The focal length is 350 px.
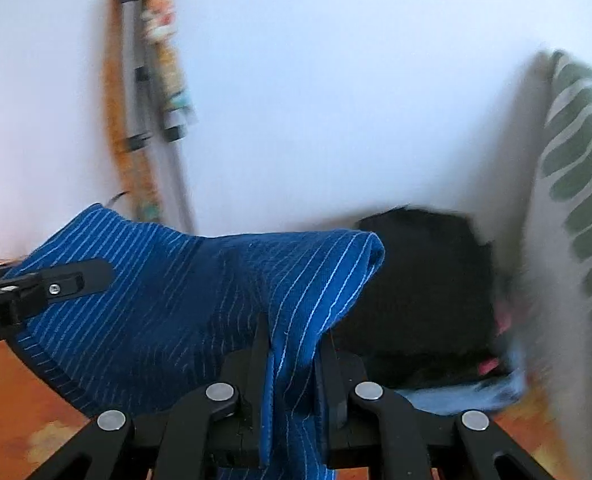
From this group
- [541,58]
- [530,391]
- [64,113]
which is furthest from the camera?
[64,113]

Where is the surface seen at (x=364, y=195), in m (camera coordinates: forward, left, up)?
(0.515, -0.102, 0.067)

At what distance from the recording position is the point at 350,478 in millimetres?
270

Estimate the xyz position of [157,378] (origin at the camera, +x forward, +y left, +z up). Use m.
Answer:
(0.123, 0.054, -0.055)

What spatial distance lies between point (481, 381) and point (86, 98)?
2.195 ft

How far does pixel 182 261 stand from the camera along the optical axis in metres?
0.167

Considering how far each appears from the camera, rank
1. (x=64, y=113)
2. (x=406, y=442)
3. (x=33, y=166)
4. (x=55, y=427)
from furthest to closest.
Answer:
(x=33, y=166) → (x=64, y=113) → (x=55, y=427) → (x=406, y=442)

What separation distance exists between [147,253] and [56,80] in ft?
1.661

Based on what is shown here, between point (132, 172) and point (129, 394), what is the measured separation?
0.440m

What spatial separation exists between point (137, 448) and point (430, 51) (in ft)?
1.698

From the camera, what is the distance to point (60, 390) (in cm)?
13.0

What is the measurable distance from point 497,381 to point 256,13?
537 millimetres

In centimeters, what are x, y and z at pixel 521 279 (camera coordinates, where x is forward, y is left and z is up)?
(43.9, -33.6, -6.0)

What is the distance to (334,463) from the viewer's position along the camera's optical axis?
0.216ft

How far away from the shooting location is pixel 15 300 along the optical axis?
0.103m

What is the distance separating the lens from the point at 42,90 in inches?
17.85

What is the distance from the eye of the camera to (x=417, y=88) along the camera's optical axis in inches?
17.27

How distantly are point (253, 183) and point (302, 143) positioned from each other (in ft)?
0.315

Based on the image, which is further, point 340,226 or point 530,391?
point 340,226

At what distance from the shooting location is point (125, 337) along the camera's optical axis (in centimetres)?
13.9

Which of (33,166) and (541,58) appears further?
(33,166)

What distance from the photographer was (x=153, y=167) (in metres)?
0.498

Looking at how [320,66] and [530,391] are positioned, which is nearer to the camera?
[530,391]
